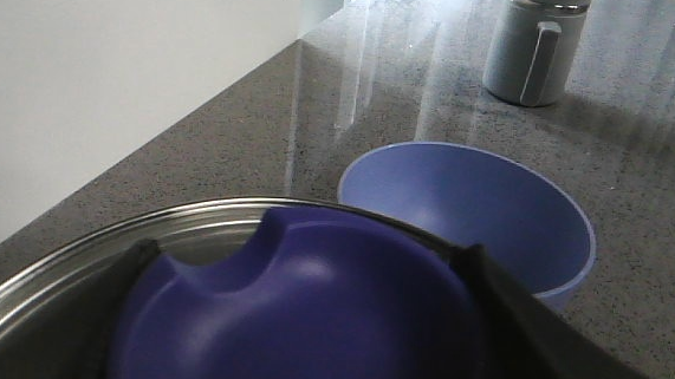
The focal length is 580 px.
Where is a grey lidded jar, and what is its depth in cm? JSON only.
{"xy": [533, 37], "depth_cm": 58.3}
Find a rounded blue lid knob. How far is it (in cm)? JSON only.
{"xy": [296, 332], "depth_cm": 9.0}
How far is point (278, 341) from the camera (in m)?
0.089
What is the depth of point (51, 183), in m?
0.395
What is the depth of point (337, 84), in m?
0.628
